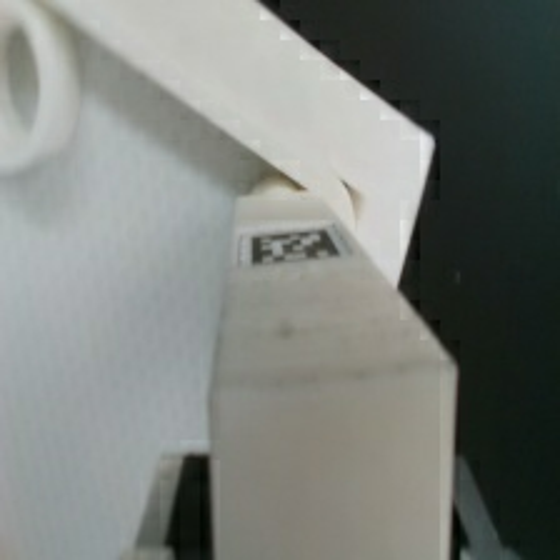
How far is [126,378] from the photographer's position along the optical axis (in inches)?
7.03

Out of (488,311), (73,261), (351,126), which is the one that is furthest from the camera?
(488,311)

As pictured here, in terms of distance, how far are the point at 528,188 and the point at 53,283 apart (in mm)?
214

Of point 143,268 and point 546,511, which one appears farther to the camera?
point 546,511

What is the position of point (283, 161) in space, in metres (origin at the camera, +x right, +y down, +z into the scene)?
(0.000, -0.024, 0.145)

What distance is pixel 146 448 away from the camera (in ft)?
0.60

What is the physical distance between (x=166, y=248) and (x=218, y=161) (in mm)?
32

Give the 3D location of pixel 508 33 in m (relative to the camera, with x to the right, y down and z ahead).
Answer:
(0.098, -0.059, 0.173)

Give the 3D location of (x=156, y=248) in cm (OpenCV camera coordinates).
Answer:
(-5.5, -0.7, 17.1)

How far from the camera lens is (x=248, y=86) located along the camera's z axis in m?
0.14

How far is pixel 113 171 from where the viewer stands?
16.5 centimetres

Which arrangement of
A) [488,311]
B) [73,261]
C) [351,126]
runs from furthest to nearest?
1. [488,311]
2. [73,261]
3. [351,126]

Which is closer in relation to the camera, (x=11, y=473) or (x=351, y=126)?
(x=351, y=126)

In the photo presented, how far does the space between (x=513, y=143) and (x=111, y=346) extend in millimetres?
188

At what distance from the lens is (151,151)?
16.5 centimetres

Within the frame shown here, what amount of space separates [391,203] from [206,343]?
0.09 metres

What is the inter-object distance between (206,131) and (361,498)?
125 millimetres

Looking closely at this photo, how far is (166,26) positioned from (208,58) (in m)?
0.01

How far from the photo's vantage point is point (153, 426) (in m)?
0.18

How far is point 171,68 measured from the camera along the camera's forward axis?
0.14 metres

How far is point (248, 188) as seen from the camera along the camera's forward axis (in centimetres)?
17.0

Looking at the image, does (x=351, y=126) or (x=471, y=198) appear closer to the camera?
(x=351, y=126)

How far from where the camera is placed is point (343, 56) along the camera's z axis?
0.553ft
